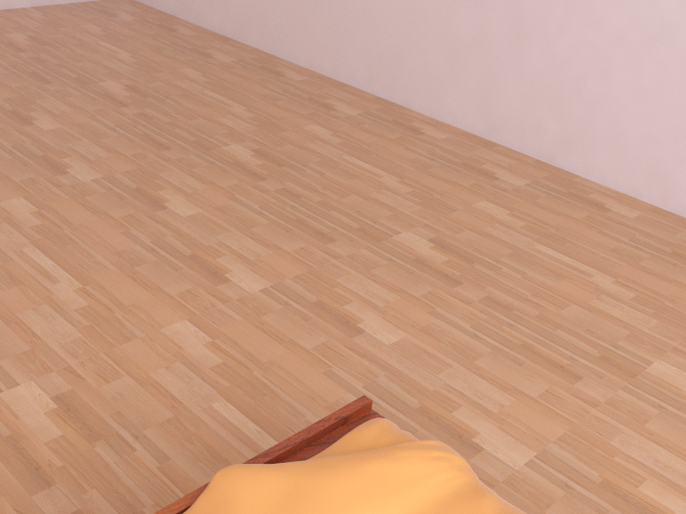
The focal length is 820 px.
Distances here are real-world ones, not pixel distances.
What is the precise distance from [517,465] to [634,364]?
1.62 feet

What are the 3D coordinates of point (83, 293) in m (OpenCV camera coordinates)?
(-0.62, 0.09, 2.00)

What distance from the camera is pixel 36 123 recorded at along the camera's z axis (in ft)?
9.64

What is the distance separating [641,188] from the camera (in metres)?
2.71

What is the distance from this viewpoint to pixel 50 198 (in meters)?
2.43

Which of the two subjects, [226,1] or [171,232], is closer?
[171,232]

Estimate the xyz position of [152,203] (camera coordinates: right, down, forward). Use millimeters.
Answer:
(-555, -157, 2451)

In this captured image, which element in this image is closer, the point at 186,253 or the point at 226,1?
the point at 186,253

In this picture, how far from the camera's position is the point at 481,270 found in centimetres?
223

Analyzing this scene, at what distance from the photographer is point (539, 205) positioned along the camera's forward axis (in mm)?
2629

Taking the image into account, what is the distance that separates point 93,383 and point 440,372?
0.73 metres

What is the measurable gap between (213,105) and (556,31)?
131 centimetres

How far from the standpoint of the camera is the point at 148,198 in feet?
8.12

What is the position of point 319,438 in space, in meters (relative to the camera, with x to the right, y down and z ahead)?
(-0.03, 0.26, 1.18)

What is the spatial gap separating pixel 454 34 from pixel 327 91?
633mm

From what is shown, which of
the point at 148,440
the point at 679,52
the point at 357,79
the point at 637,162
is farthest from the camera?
the point at 357,79

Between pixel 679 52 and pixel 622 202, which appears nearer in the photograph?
pixel 679 52

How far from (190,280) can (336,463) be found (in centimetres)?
111

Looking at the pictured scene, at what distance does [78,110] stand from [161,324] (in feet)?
4.83

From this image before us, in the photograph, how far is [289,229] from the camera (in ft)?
7.76

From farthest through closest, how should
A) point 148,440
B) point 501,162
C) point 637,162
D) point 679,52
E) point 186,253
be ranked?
1. point 501,162
2. point 637,162
3. point 679,52
4. point 186,253
5. point 148,440

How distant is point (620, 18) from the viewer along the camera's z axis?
2605 mm

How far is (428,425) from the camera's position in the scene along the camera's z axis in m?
1.65
